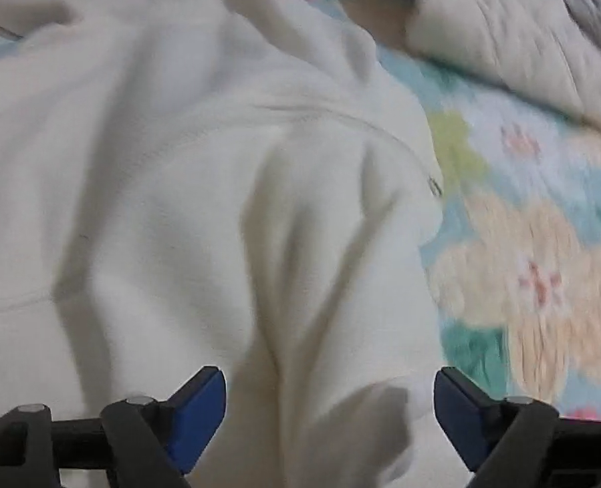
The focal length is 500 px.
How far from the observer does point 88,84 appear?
0.333 m

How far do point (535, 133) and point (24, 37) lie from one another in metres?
0.511

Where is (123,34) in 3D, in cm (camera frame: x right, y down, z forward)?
(-15.4, -18.3, 38.6)

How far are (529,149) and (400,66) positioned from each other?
5.84 inches

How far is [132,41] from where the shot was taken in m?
0.378

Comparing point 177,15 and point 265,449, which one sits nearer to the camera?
point 265,449

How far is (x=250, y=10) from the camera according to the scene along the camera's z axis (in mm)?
426

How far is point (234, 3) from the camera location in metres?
0.443

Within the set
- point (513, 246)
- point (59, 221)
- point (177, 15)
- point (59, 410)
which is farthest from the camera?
point (177, 15)

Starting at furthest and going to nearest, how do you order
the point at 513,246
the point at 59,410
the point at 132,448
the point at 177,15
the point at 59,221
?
the point at 177,15 > the point at 513,246 > the point at 59,221 > the point at 59,410 > the point at 132,448

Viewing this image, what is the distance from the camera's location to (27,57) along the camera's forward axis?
1.091 ft

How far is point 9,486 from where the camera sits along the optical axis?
6.1 centimetres

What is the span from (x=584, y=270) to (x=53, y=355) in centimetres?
34.8

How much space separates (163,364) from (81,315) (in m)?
0.050

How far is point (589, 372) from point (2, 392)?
1.058ft

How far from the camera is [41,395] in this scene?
0.189m

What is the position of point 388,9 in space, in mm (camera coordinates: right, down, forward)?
(106, -292, 561)

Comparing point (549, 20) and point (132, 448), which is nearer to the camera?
point (132, 448)

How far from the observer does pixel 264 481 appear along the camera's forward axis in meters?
0.187

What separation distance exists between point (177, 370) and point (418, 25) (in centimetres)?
39.8

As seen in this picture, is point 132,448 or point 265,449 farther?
point 265,449

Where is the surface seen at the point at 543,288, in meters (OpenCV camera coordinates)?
(0.163, 0.029, 0.306)

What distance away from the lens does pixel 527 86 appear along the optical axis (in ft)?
1.494
